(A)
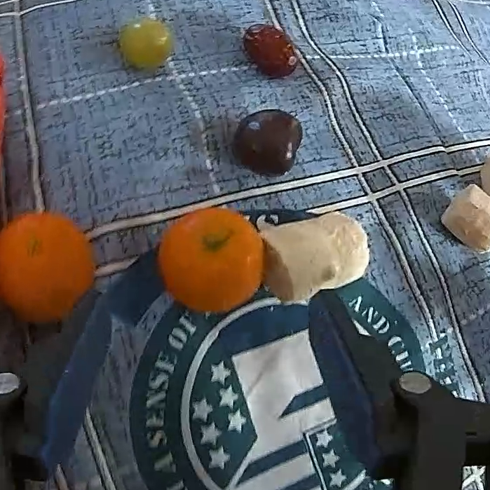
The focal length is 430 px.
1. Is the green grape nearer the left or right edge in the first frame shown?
Left
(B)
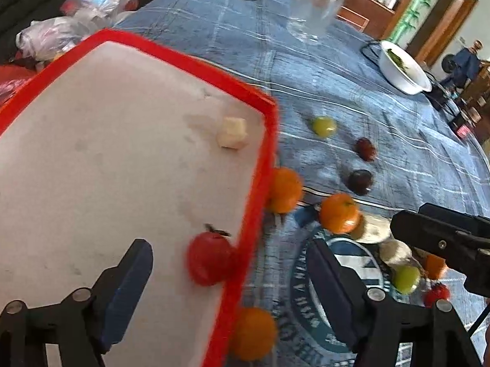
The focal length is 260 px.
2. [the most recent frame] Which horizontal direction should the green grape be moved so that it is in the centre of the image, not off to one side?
Left
